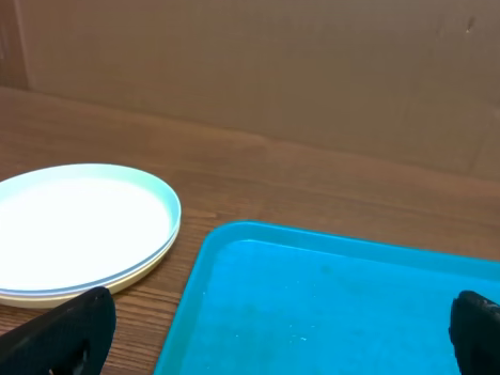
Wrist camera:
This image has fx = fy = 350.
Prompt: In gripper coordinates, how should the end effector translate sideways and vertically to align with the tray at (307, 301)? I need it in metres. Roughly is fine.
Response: Right: 0.02 metres / down: 0.16 metres

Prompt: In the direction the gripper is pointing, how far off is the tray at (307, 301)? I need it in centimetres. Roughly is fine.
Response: 16 centimetres

